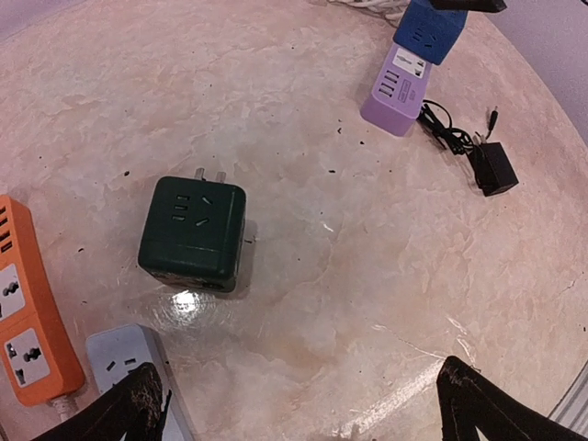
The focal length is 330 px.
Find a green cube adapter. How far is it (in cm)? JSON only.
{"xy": [193, 234], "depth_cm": 17.4}
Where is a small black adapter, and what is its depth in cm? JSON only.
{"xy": [496, 168], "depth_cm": 27.4}
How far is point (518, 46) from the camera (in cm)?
47.8
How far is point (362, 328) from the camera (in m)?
0.228
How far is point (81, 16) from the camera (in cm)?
29.7
